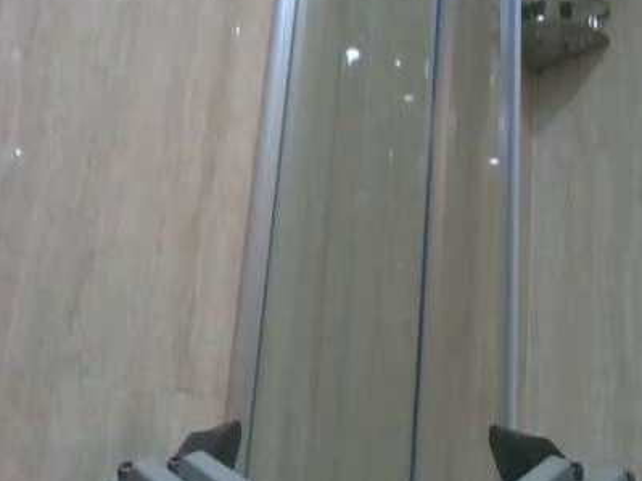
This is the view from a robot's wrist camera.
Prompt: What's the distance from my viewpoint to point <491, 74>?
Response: ~57.7 centimeters

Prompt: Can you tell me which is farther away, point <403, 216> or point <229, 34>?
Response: point <229, 34>

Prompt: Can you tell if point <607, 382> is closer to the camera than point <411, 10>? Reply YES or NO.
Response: NO

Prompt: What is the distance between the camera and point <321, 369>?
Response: ~71.2 centimeters

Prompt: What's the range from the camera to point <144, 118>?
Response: ~77.6 centimeters

